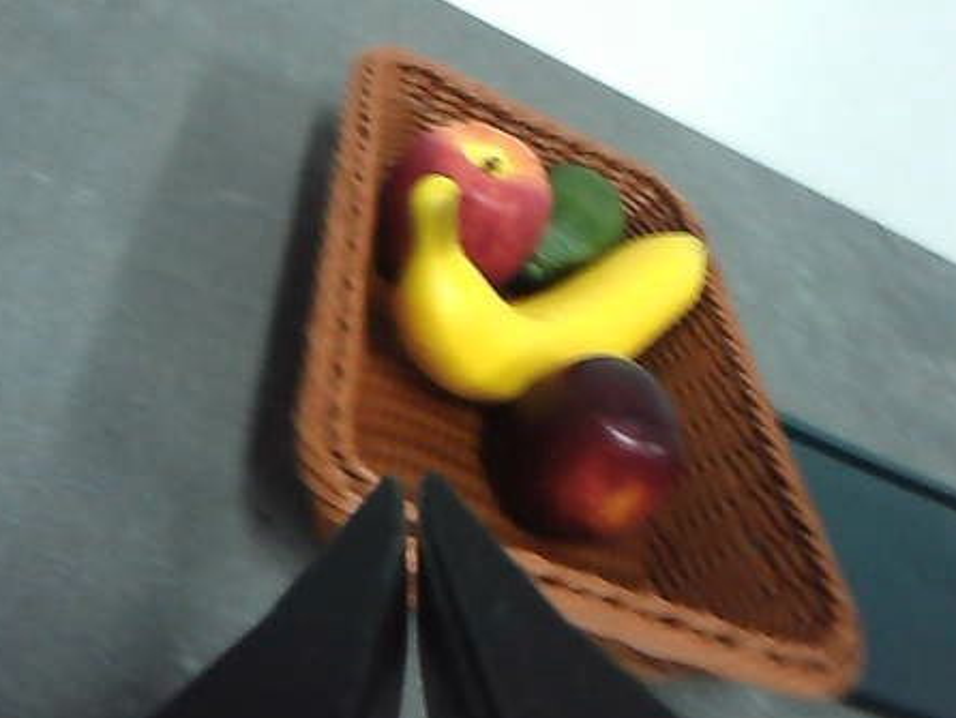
Prompt: Lateral shift needed to align the end effector with the yellow curved banana at <515, 333>? Answer in a sentence.
Response: Laterally, the yellow curved banana at <515, 333> lies away from the gripper tips by 36 mm to the right.

Prompt: From the fingertips, how far forward (along the gripper axis) is the brown woven wicker basket at <354, 466>? Answer in a sentence.
Response: Along the tool axis, the brown woven wicker basket at <354, 466> sits beyond the tool tip by 115 mm.

Prompt: Advance the TCP 400 mm along its approach direction: would it remain short of the yellow curved banana at <515, 333>?
Response: no

